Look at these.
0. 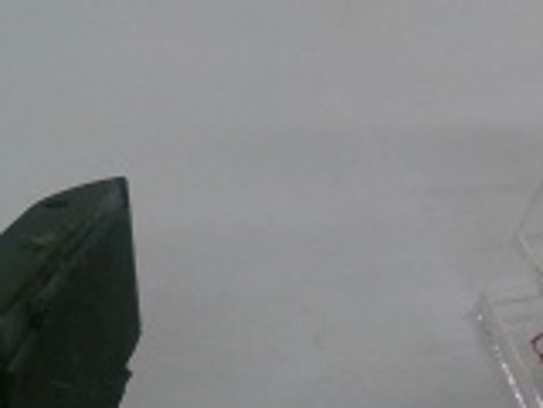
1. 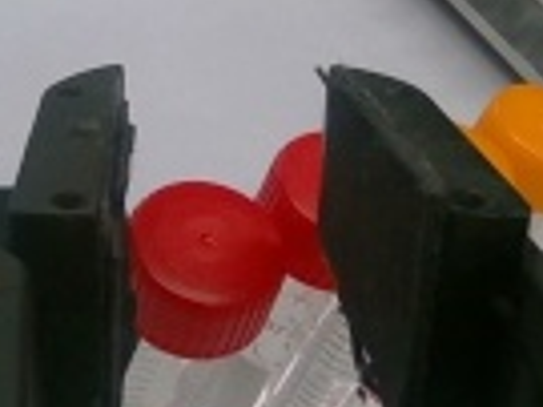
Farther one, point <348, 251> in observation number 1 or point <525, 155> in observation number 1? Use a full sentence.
Of point <348, 251> in observation number 1 and point <525, 155> in observation number 1, the one with the larger depth is point <525, 155> in observation number 1.
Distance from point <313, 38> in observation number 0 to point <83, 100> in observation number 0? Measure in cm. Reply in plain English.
Straight-line distance, point <83, 100> in observation number 0 to point <313, 38> in observation number 0: 9.2 cm.
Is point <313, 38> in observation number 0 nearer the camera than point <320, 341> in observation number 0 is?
No.
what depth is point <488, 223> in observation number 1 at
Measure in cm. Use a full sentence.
Point <488, 223> in observation number 1 lies at roughly 7.9 cm from the camera.
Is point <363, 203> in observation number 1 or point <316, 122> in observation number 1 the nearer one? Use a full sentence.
In the comparison between point <363, 203> in observation number 1 and point <316, 122> in observation number 1, the closer to the camera is point <363, 203> in observation number 1.
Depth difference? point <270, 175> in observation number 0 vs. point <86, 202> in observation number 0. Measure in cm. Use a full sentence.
Behind point <86, 202> in observation number 0, at a greater camera distance, sits point <270, 175> in observation number 0, by 14.3 cm.
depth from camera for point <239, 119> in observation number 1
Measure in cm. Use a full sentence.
The distance from the camera to point <239, 119> in observation number 1 is 31.3 cm.
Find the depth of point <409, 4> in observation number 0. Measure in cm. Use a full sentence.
From where the picture was taken, point <409, 4> in observation number 0 is about 31.0 cm away.
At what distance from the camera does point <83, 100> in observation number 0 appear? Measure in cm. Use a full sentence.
Point <83, 100> in observation number 0 has a depth from the camera of 24.6 cm.
